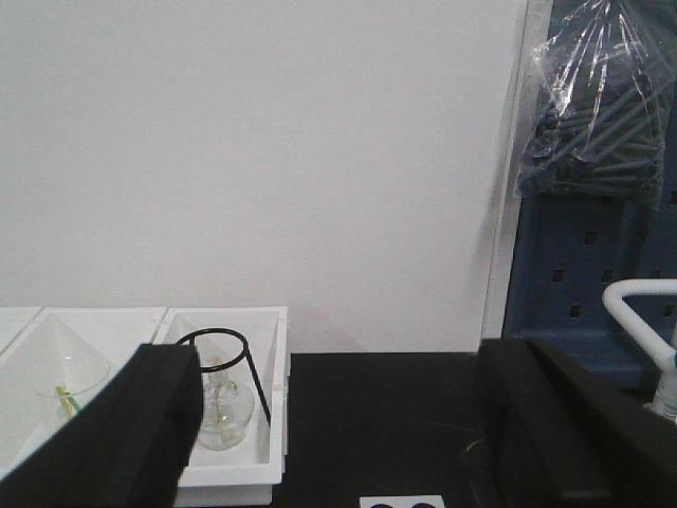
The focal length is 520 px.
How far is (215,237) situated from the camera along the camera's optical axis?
0.722m

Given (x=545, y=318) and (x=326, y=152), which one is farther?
(x=545, y=318)

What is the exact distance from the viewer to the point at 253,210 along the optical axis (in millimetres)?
711

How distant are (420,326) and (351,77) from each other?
377 mm

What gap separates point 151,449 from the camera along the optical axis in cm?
8.0

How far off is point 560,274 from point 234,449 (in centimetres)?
49.0

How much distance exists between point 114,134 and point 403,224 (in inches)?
15.62

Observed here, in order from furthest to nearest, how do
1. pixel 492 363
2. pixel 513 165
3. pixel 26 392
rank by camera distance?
pixel 513 165 > pixel 26 392 > pixel 492 363

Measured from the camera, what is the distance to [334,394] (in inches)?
27.98

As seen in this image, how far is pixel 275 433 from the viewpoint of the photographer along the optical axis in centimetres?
51.2

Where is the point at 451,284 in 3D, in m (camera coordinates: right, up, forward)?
(0.162, -0.064, 0.769)

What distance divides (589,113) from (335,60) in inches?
12.01

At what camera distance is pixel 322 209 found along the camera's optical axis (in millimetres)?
716

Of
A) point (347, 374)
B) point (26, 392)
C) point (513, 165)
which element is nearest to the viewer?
point (26, 392)

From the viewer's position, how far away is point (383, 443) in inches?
24.74

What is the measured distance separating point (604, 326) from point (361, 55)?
52.1 cm

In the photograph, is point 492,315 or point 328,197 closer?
point 328,197

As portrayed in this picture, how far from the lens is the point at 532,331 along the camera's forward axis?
2.501 ft

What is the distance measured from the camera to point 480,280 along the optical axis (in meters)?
0.770

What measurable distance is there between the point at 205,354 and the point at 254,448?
124 millimetres

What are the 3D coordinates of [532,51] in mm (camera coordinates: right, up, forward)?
(228, 225, 626)

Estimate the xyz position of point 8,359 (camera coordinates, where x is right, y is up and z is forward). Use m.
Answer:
(-0.369, -0.132, 0.585)
